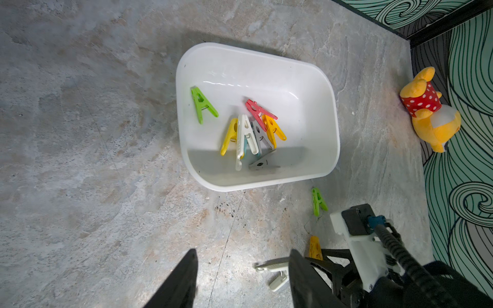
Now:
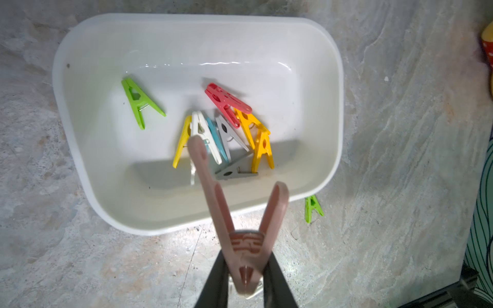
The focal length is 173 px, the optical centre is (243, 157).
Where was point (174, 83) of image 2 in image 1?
[224, 96]
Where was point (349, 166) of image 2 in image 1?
[339, 172]
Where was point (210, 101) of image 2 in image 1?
[247, 111]
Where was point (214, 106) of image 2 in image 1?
[249, 115]
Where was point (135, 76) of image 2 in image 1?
[198, 88]
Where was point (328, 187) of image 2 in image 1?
[327, 186]
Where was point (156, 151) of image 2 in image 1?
[207, 142]
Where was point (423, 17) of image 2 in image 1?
[366, 80]
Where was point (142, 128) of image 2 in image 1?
[201, 123]
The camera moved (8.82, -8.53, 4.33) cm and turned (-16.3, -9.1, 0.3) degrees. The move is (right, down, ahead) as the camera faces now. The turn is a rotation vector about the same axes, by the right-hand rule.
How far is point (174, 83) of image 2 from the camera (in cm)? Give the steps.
In image 1: (224, 96)
Lens distortion: small, but non-square pixels can throw off triangulation
Depth by eye ≈ 19.6 cm
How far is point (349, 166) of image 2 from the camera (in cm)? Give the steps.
In image 1: (339, 172)
Lens distortion: small
With the camera's turn undone = (339, 172) rotated by (16.3, 9.1, -0.3) degrees = (381, 120)
Parallax in y = 120 − 166 = -46 px
Pixels from centre = 120 − 157 = -37 px
Depth = (focal length × move down − pixels from centre × move ahead) / parallax = (173 × (-8.53) − (-37) × 4.33) / (-46) = (-1475.69 − (-160.21)) / (-46) = -1315.48 / (-46) = 28.6 cm
